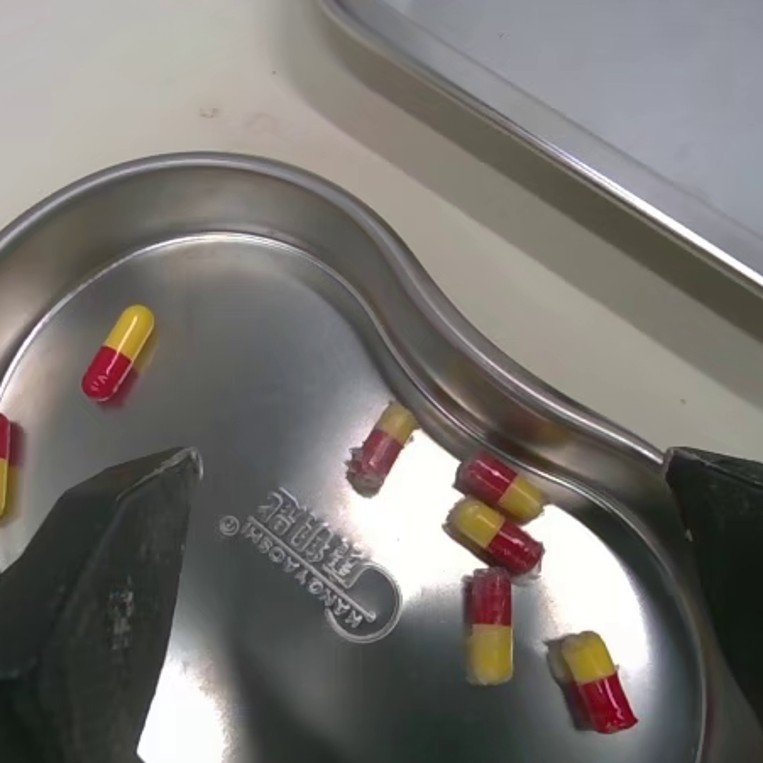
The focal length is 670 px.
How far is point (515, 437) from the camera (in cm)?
13.4
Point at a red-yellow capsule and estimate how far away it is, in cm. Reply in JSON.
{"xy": [114, 362], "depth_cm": 13.8}
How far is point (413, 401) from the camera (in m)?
0.140
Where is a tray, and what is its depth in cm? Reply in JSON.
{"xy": [305, 702], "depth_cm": 12.6}
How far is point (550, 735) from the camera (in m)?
0.124
